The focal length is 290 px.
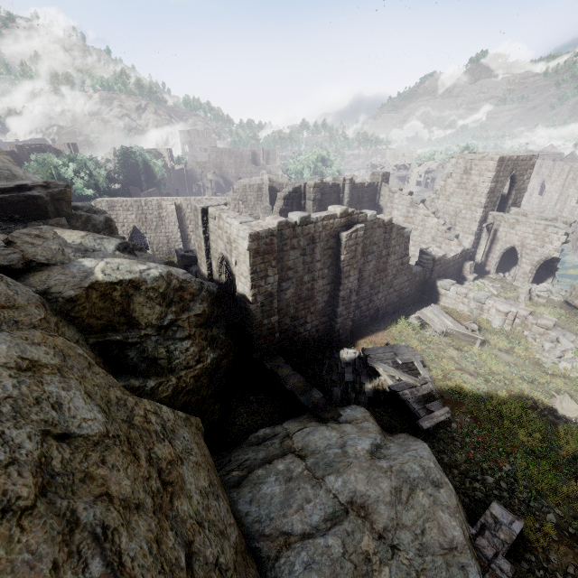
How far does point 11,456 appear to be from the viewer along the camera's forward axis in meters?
3.30

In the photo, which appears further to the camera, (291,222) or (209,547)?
(291,222)

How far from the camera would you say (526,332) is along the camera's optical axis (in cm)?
1686

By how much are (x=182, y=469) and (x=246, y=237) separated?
7310 mm

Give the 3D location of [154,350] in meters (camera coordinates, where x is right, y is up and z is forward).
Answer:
(-3.91, -1.80, 8.42)

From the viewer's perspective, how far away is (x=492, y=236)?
26094 mm

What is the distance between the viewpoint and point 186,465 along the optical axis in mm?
6094

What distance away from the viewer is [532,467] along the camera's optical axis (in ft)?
30.7

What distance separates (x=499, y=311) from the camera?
17.2 meters

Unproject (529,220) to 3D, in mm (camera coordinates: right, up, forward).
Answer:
(19415, 5500, 23312)

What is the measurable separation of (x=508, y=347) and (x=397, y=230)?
876 cm

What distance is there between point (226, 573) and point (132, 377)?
481 centimetres

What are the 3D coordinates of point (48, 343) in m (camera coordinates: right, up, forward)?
(-4.28, -0.97, 5.14)

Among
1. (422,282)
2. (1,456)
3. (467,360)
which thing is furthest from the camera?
(422,282)

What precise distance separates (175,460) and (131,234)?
102ft

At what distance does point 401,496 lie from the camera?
745cm

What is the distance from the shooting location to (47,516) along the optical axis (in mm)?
3230

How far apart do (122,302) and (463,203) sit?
29.1 metres

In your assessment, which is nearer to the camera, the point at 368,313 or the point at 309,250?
the point at 309,250

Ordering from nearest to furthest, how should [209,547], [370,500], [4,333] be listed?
1. [4,333]
2. [209,547]
3. [370,500]

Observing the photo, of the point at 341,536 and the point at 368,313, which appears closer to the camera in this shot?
the point at 341,536

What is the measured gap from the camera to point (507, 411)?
469 inches

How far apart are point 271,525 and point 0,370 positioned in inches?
262
